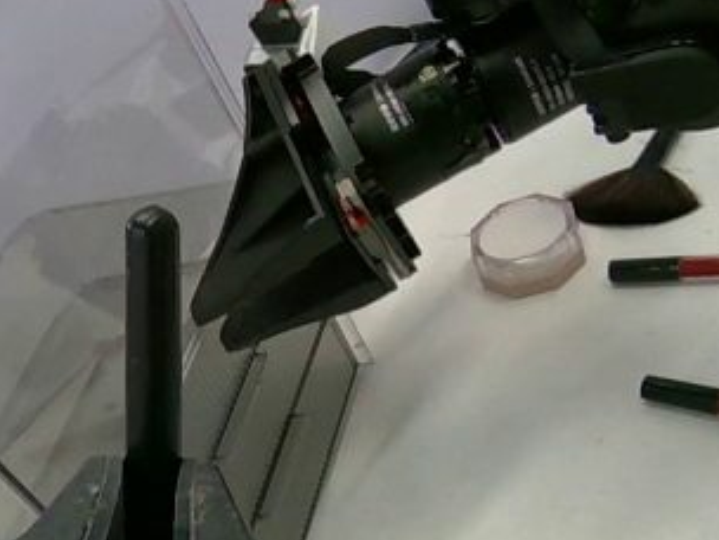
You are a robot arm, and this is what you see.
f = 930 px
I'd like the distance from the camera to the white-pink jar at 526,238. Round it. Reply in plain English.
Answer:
That's 0.61m.
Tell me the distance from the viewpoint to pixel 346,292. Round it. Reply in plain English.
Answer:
Around 0.44m.
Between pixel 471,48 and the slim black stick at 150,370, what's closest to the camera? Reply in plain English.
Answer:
The slim black stick at 150,370, I think.
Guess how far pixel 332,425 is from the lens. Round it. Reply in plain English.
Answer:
Depth: 0.58m.
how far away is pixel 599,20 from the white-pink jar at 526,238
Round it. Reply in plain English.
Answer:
Close to 0.24m.
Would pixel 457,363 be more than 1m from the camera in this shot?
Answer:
No.
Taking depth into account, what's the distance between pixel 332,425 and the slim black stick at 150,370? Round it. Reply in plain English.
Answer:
I'd say 0.45m.
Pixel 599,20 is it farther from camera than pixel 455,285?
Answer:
No.
